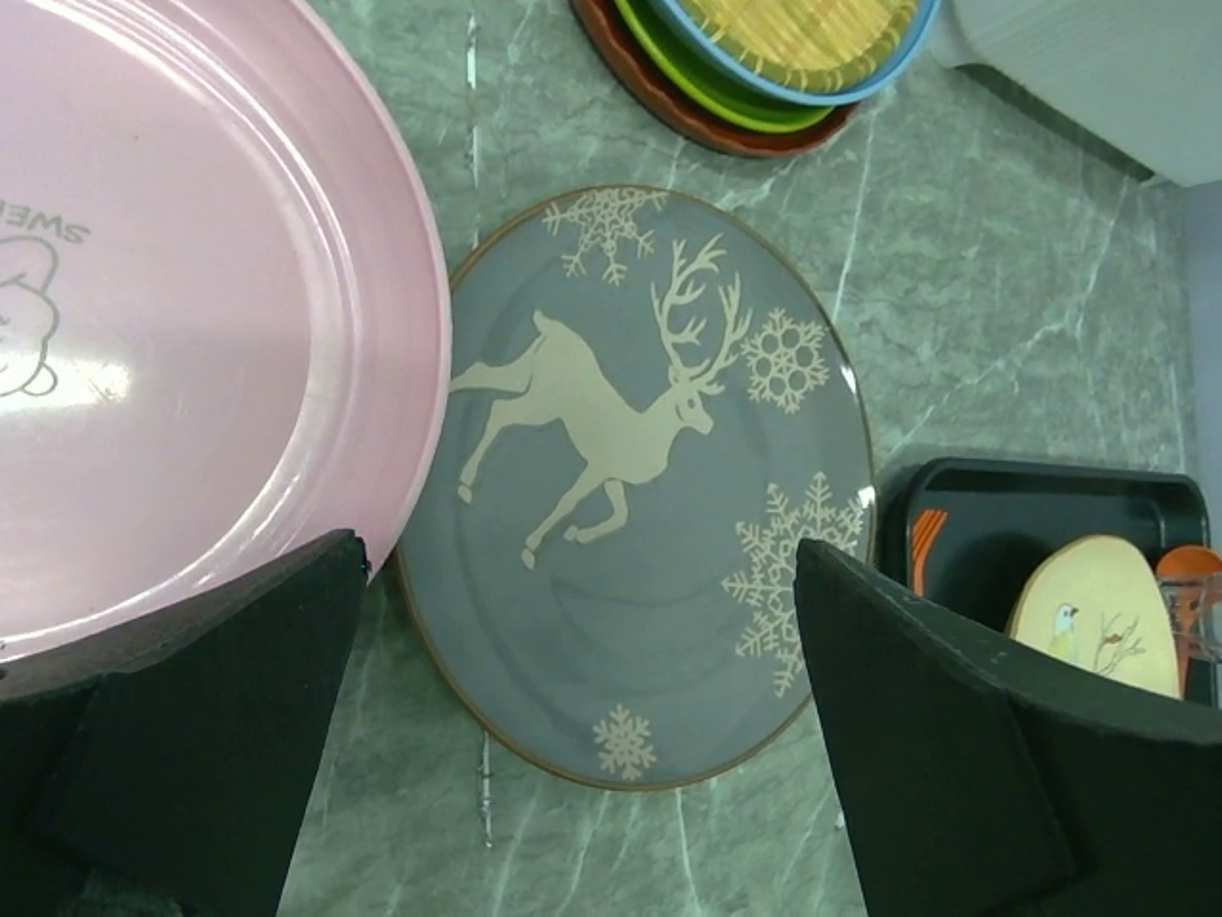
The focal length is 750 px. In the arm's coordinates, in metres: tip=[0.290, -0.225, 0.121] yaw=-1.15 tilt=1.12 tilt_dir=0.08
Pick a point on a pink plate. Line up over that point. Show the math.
Pink plate: at (226, 297)
Spot straight below the gripper: (420, 552)
Offset right in the image: about -0.059 m
Offset up in the image: about 0.061 m
Image right, in the arm's axes = (cos(yaw), sin(yaw)) = (cos(-1.15), sin(-1.15)) = (0.408, -0.913)
Image up, in the arm's axes = (-sin(yaw), cos(yaw)) = (0.913, 0.408)
Move = offset right * image right + offset up * image up = -0.059 * (0.408, -0.913) + 0.061 * (0.913, 0.408) = (0.032, 0.079) m
New position = tip + move = (0.290, -0.225) + (0.032, 0.079) = (0.322, -0.146) m
Distance to move = sqrt(0.032^2 + 0.079^2) = 0.085 m
Lined up already (within 0.02 m)? 0.085 >= 0.02, so no
